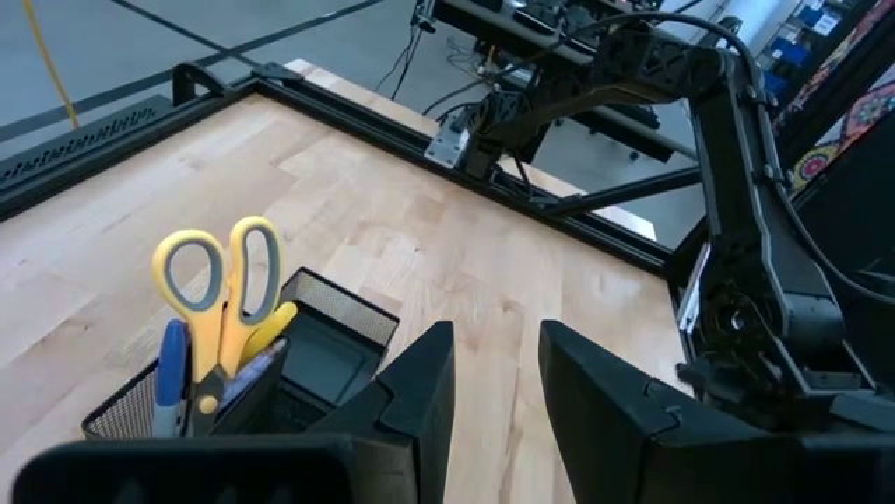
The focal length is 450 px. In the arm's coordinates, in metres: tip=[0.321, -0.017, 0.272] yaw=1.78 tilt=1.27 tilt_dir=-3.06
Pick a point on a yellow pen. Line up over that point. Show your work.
Yellow pen: at (277, 321)
Going straight down, the gripper lands: below the image
Offset right in the image: about -0.064 m
Offset up in the image: about 0.120 m
Image right, in the arm's axes = (cos(yaw), sin(yaw)) = (cos(1.78), sin(1.78)) = (-0.208, 0.978)
Image up, in the arm's axes = (-sin(yaw), cos(yaw)) = (-0.978, -0.208)
Move = offset right * image right + offset up * image up = -0.064 * (-0.208, 0.978) + 0.120 * (-0.978, -0.208) = (-0.104, -0.088) m
New position = tip + move = (0.321, -0.017) + (-0.104, -0.088) = (0.217, -0.105) m
Distance to move = sqrt((-0.104)^2 + (-0.088)^2) = 0.136 m
Lined up to begin with (within 0.02 m)? 0.136 >= 0.02, so no
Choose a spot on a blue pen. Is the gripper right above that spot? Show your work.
Blue pen: at (172, 354)
Going straight down, the gripper lands: below the image
Offset right in the image: about -0.111 m
Offset up in the image: about 0.086 m
Image right, in the arm's axes = (cos(yaw), sin(yaw)) = (cos(1.78), sin(1.78)) = (-0.208, 0.978)
Image up, in the arm's axes = (-sin(yaw), cos(yaw)) = (-0.978, -0.208)
Move = offset right * image right + offset up * image up = -0.111 * (-0.208, 0.978) + 0.086 * (-0.978, -0.208) = (-0.061, -0.126) m
New position = tip + move = (0.321, -0.017) + (-0.061, -0.126) = (0.260, -0.143) m
Distance to move = sqrt((-0.061)^2 + (-0.126)^2) = 0.140 m
Lined up (within 0.02 m)? 0.140 >= 0.02, so no
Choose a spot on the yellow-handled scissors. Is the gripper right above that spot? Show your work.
Yellow-handled scissors: at (221, 326)
Going straight down, the gripper lands: below the image
Offset right in the image: about -0.093 m
Offset up in the image: about 0.109 m
Image right, in the arm's axes = (cos(yaw), sin(yaw)) = (cos(1.78), sin(1.78)) = (-0.208, 0.978)
Image up, in the arm's axes = (-sin(yaw), cos(yaw)) = (-0.978, -0.208)
Move = offset right * image right + offset up * image up = -0.093 * (-0.208, 0.978) + 0.109 * (-0.978, -0.208) = (-0.087, -0.114) m
New position = tip + move = (0.321, -0.017) + (-0.087, -0.114) = (0.234, -0.131) m
Distance to move = sqrt((-0.087)^2 + (-0.114)^2) = 0.143 m
Lined up (within 0.02 m)? 0.143 >= 0.02, so no
